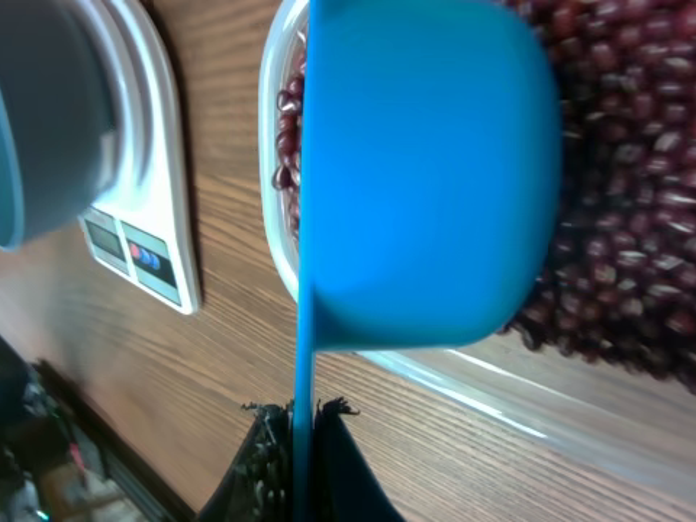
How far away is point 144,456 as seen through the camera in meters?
0.528

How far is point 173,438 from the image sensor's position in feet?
1.498

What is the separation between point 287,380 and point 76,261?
32.2cm

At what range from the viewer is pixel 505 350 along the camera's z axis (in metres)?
0.200

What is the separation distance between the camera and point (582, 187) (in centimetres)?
12.7

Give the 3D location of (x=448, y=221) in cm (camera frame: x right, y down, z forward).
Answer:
(2.1, -0.8, 9.9)

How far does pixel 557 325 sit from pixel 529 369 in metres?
0.069

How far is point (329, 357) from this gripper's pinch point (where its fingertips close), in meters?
0.178

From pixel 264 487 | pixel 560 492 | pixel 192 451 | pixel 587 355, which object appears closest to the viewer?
pixel 264 487

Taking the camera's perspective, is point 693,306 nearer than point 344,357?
Yes

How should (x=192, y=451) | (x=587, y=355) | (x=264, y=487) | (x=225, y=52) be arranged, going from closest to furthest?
(x=264, y=487)
(x=587, y=355)
(x=225, y=52)
(x=192, y=451)

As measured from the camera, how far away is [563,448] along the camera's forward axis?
0.647 feet

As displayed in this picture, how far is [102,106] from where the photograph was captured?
0.822 feet

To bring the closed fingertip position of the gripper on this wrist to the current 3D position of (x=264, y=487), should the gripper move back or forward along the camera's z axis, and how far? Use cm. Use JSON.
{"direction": "back", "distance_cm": 3.4}

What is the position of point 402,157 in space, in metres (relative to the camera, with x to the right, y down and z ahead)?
(0.011, -0.021, 0.097)

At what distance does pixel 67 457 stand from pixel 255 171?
55.2cm

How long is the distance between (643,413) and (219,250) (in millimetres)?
241

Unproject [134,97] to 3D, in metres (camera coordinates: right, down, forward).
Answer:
(-0.123, -0.093, 0.259)

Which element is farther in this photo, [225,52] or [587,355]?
[225,52]

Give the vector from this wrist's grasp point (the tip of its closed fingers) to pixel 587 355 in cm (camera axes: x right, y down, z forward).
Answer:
(7.1, -0.9, 3.6)

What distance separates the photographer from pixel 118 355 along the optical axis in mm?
487

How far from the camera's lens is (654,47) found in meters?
0.110

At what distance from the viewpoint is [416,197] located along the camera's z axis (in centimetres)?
9.7

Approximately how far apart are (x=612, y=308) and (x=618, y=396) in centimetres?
7.0

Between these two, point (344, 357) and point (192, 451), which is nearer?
point (344, 357)

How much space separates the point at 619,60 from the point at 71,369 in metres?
0.693

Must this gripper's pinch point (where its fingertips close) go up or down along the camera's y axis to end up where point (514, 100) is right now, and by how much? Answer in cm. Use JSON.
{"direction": "up", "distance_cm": 6.8}
